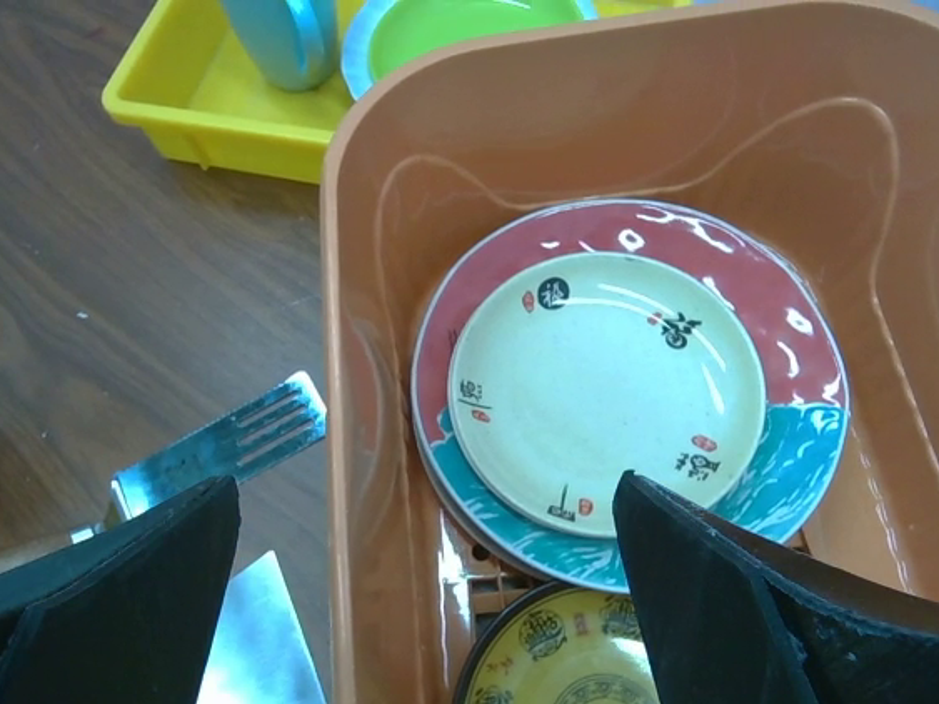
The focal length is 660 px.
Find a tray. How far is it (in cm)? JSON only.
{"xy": [793, 117], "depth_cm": 31.6}
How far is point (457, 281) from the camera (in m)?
0.36
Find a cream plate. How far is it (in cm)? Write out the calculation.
Location: (601, 366)
Endpoints: (457, 437), (753, 343)
Span in the image = sqrt((753 - 457)**2 + (437 - 343)**2) = 311 px
Actual span ~ 15.3 cm
Distance = focal length * actual span / span in the image = 660 * 15.3 / 311 = 32.5 cm
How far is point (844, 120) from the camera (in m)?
0.30
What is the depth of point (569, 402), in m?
0.34
